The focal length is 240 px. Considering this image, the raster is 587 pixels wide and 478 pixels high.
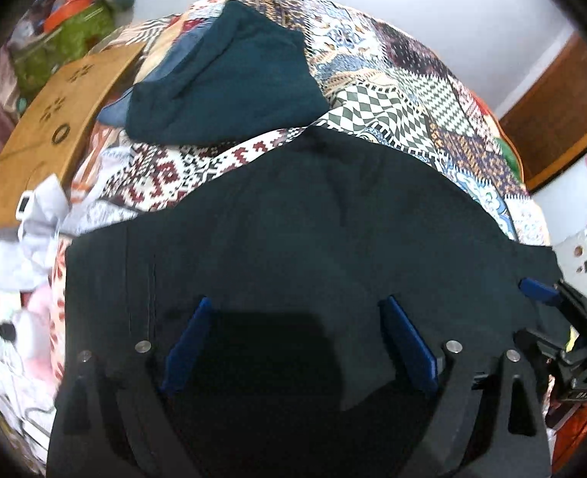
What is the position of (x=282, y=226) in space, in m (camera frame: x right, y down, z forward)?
(-0.006, -0.007, 0.132)

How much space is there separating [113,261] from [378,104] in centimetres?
31.6

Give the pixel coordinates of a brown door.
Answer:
[553, 114]

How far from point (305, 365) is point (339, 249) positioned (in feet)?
0.209

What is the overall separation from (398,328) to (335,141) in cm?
13.2

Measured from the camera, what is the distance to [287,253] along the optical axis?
125 mm

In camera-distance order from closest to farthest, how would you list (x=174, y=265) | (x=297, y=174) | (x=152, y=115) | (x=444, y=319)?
(x=444, y=319)
(x=174, y=265)
(x=297, y=174)
(x=152, y=115)

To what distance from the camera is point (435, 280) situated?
120 mm

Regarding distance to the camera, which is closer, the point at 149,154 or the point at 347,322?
the point at 347,322

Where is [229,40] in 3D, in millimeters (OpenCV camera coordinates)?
(-102, -307, 260)

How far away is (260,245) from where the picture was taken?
128 millimetres

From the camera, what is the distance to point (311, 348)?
0.102 meters

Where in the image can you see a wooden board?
[56,122]

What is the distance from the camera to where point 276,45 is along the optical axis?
0.304 metres

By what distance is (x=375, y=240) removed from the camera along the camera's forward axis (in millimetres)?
132

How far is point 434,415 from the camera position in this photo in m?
0.040

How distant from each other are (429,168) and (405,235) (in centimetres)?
7.3

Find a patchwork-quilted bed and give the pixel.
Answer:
(404,87)

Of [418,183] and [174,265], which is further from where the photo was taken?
[418,183]

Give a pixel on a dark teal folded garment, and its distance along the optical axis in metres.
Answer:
(228, 76), 0.254 metres

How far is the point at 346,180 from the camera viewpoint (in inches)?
5.84
